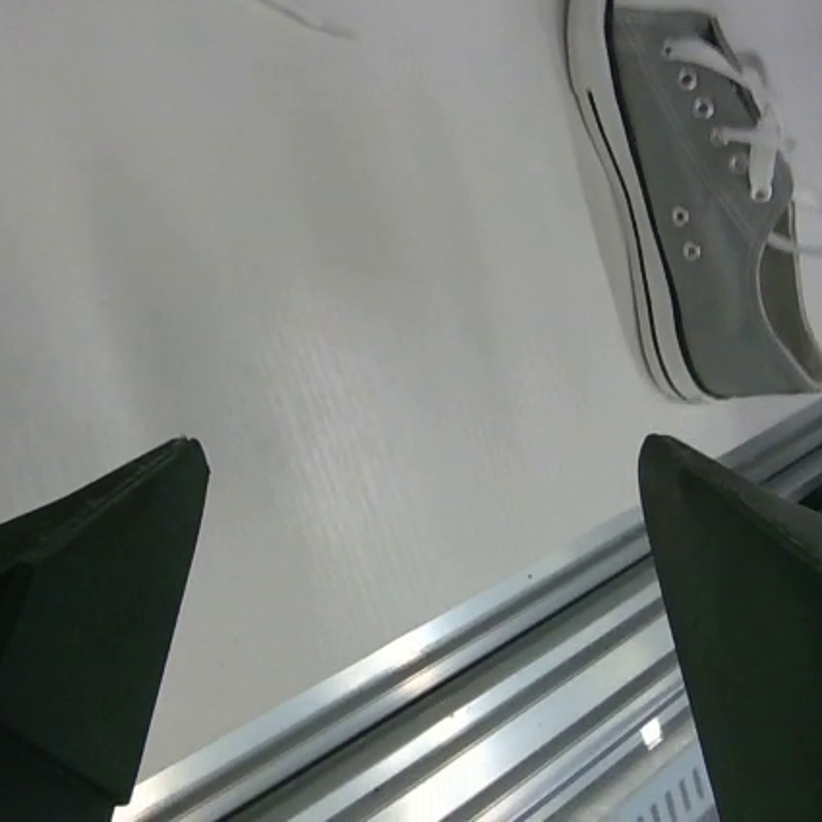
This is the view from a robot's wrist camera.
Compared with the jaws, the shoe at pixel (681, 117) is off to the right.
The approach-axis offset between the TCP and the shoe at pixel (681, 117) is 236 mm.
